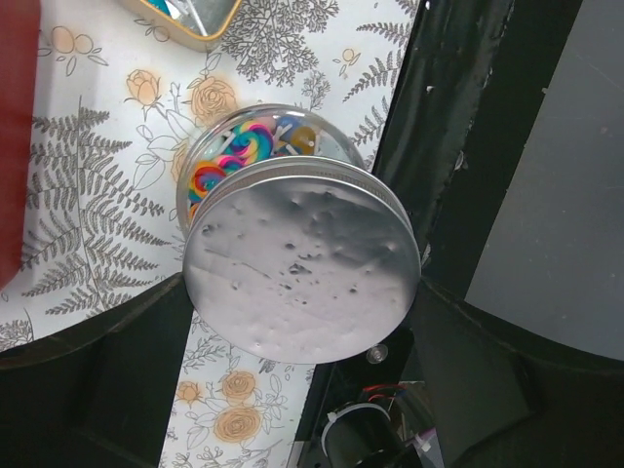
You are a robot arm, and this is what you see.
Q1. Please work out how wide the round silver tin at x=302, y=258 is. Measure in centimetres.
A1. 8.0 centimetres

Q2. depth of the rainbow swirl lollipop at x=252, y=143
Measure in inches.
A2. 7.7 inches

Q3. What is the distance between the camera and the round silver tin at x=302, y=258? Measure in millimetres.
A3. 129 millimetres

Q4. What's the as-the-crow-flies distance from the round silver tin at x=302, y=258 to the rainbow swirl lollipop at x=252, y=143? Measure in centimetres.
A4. 9.0 centimetres

